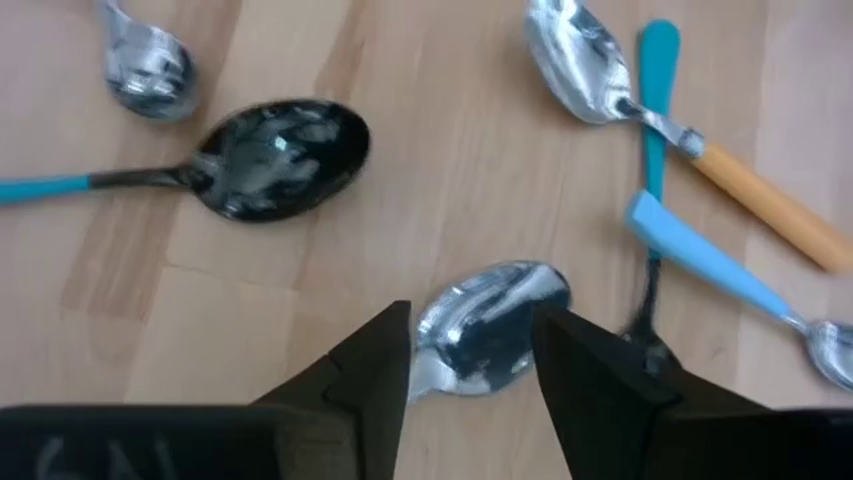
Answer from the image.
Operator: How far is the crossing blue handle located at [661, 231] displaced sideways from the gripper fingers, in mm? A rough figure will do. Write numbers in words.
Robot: right: seventy-nine millimetres
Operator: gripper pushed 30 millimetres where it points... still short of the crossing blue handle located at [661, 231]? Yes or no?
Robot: yes
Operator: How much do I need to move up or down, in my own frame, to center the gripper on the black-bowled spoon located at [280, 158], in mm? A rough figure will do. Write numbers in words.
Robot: up: thirty-two millimetres
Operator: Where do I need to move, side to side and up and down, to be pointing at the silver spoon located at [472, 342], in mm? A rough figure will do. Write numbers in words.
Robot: right: four millimetres, down: thirty millimetres
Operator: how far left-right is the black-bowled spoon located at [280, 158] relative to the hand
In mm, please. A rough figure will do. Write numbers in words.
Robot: left: fifty-nine millimetres
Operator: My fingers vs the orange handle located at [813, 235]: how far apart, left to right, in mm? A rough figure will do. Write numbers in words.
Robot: right: one hundred sixty-three millimetres
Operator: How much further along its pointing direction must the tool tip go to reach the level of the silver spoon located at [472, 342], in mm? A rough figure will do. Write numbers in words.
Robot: thirty-three millimetres
